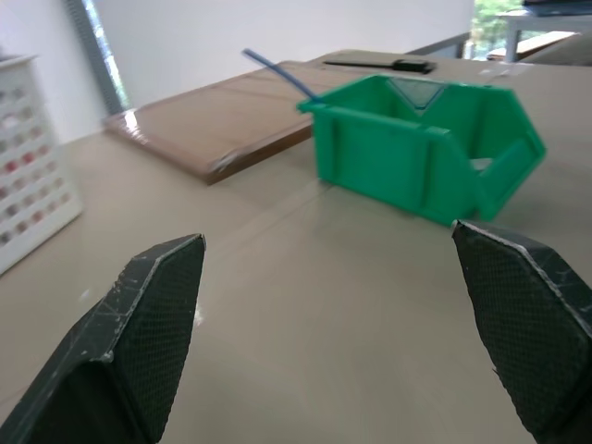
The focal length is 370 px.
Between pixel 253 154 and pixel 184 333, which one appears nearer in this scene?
pixel 184 333

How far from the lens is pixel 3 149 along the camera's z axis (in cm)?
28.0

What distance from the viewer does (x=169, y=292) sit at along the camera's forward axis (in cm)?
7.6

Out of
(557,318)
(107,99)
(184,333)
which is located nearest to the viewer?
(557,318)

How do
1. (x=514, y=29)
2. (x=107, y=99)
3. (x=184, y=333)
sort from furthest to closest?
(x=514, y=29)
(x=107, y=99)
(x=184, y=333)

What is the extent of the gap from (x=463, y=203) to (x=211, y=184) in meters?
0.249

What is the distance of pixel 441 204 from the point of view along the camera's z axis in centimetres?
28.1

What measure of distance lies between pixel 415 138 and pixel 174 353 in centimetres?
23.7

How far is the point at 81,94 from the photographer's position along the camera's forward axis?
77.4cm

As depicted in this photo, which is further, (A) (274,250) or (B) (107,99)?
(B) (107,99)

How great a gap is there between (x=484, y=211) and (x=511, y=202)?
5.2 cm

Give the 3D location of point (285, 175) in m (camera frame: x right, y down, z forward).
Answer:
(-0.013, -0.051, 0.387)

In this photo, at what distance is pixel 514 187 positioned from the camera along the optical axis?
0.278 metres

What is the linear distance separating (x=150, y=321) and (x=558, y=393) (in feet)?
0.237

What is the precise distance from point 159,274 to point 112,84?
889mm

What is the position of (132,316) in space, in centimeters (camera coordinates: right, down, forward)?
(-2.8, 1.6, 6.2)

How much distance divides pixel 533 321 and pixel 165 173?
42.3 centimetres

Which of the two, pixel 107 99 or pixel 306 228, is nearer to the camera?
pixel 306 228

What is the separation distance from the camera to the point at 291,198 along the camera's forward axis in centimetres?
34.8

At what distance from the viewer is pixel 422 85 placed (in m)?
0.360

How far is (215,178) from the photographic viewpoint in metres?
0.394

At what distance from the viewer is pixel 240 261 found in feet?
0.930

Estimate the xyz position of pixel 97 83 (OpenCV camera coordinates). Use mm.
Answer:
(-436, -305, 789)
